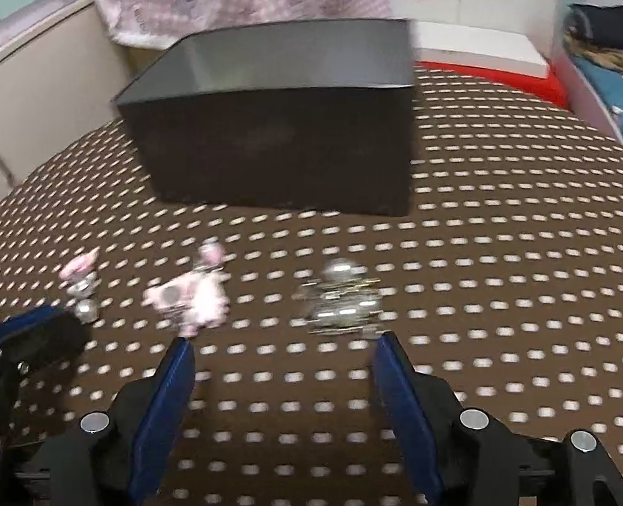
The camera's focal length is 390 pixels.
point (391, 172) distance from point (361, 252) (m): 0.037
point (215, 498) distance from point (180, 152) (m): 0.153
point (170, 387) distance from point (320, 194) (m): 0.118
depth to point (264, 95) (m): 0.146
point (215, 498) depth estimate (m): 0.111
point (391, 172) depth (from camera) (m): 0.165
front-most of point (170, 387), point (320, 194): point (170, 387)
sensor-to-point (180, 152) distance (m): 0.179
